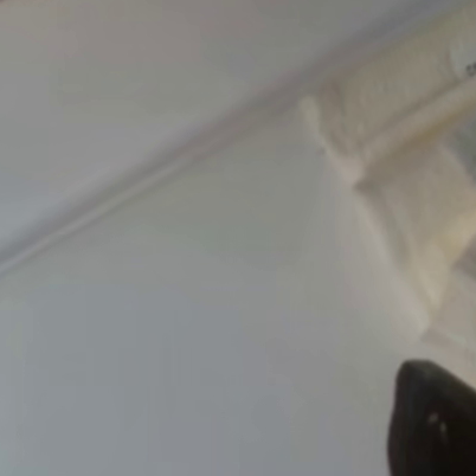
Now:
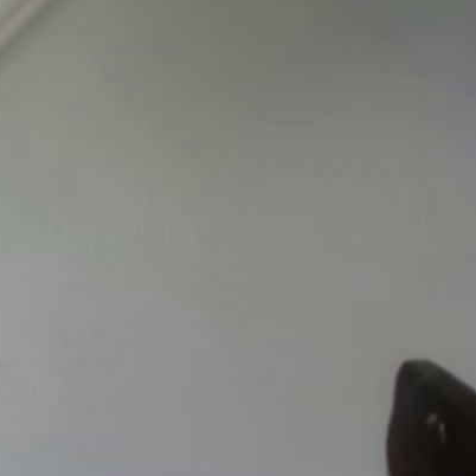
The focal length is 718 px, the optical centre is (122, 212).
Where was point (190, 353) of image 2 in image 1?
out of view
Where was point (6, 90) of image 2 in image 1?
[64, 249]
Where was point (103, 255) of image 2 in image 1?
[113, 400]
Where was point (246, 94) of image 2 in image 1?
[256, 291]
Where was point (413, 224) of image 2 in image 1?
[374, 424]
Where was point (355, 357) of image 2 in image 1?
out of view
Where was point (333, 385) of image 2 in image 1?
out of view
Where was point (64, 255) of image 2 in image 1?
[80, 394]
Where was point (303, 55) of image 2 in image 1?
[306, 270]
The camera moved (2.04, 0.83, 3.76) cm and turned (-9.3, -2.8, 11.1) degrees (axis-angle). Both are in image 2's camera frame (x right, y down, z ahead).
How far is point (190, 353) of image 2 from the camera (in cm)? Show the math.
Same point in image 1: out of view, so can't triangulate
Estimated depth ≈ 19.4 cm
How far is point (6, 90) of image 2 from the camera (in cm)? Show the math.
Same point in image 1: (64, 249)
Lens distortion: small
With the camera's turn undone = (64, 249) rotated by (9.3, 2.8, -11.1) degrees = (96, 140)
Parallax in x = 96 - 6 = 90 px
Pixels from centre = 96 - 122 = -26 px
Depth = (focal length × move right - pixels from centre × move ahead) / parallax = (718 × 2.04 - (-26) × 3.76) / 90 = (1464.72 - (-97.76)) / 90 = 1562.48 / 90 = 17.4 cm
